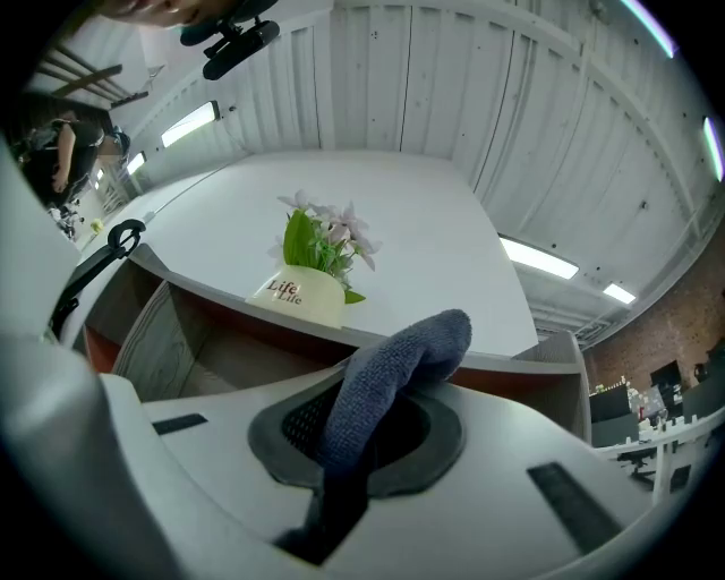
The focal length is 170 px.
Operator: Need to know how much deeper the point at column 274, row 347 is than the point at column 479, row 368. Tell me briefly.
Robot: It's 13.8 centimeters deeper.
Operator: Need to know how much deeper the point at column 376, row 168 is than the point at column 463, row 235. Tell me briefly.
Robot: It's 37.6 centimeters deeper.
Operator: Need to know how much deeper the point at column 258, row 343 is than the point at column 257, row 324. Tell me briefly.
Robot: It's 10.1 centimeters deeper.
Operator: Need to know how much deeper the point at column 279, row 293 is than the cloth seen at column 385, row 375. Tell me briefly.
Robot: It's 11.1 centimeters deeper.
